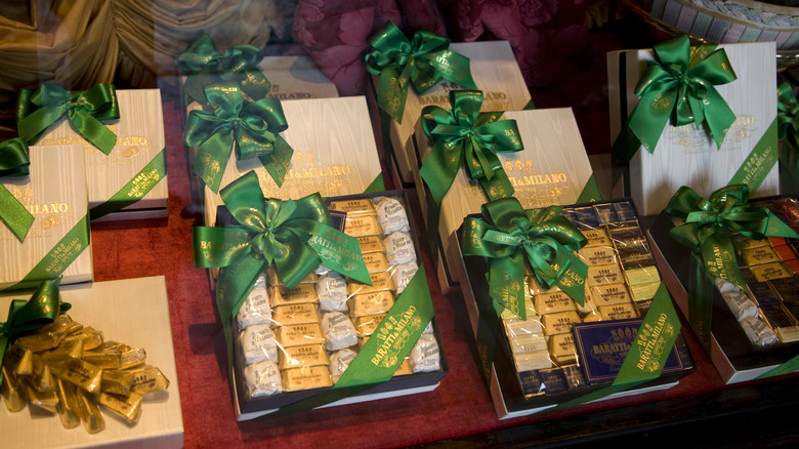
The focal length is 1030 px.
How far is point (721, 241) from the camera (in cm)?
109.5
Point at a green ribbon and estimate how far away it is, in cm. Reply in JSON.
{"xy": [272, 243], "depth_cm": 98.1}
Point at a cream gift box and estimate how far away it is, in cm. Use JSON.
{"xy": [524, 171], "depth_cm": 114.6}
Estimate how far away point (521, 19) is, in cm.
125.6
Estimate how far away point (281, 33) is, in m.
1.182
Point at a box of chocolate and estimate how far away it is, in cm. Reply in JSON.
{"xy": [336, 317], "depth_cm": 98.7}
